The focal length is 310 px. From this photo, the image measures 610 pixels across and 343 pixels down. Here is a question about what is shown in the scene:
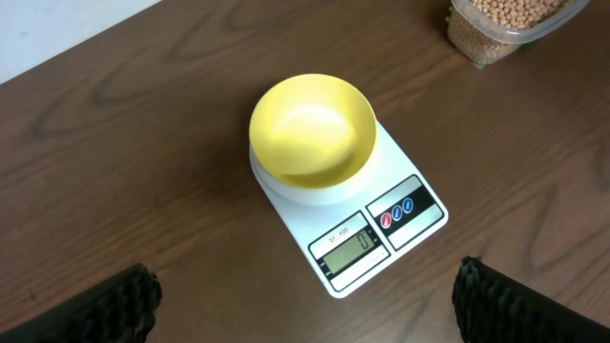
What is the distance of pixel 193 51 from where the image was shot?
1.397ft

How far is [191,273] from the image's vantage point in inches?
12.94

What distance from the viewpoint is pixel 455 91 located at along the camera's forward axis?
39.5 centimetres

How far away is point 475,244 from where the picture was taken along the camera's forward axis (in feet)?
1.092

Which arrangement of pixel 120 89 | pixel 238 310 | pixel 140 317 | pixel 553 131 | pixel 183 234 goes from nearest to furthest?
pixel 140 317
pixel 238 310
pixel 183 234
pixel 553 131
pixel 120 89

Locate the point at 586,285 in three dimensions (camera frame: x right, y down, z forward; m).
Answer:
(0.288, 0.117, 0.317)

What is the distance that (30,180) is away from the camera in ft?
1.208

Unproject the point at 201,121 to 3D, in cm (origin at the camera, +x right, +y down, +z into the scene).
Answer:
(-13.4, -6.4, 38.9)

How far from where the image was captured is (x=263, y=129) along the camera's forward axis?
30.8 centimetres

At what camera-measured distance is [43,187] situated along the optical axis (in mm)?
365

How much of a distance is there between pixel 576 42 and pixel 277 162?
44.1 cm

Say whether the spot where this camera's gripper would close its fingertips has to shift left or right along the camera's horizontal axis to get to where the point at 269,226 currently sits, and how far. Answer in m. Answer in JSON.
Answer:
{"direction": "left", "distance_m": 0.042}

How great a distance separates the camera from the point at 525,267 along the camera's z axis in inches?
12.74

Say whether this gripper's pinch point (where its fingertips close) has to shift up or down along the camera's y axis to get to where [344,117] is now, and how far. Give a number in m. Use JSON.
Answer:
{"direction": "up", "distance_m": 0.092}

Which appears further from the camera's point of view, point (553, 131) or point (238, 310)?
point (553, 131)

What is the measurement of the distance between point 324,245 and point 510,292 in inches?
9.77

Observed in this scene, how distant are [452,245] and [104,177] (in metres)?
0.407

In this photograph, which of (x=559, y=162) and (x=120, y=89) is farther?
(x=120, y=89)

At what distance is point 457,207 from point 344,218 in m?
0.132

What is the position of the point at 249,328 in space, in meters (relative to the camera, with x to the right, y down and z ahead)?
(-0.059, 0.157, 0.310)

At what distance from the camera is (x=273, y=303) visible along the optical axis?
0.317 m

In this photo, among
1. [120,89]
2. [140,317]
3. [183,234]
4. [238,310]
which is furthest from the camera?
[120,89]

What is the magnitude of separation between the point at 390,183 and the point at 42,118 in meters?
0.444

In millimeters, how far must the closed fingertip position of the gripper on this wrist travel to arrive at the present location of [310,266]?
242

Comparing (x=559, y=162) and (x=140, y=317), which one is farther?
(x=559, y=162)

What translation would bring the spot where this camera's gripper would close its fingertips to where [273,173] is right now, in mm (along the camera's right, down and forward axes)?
(-30, -32, 180)

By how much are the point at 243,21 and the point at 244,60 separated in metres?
0.068
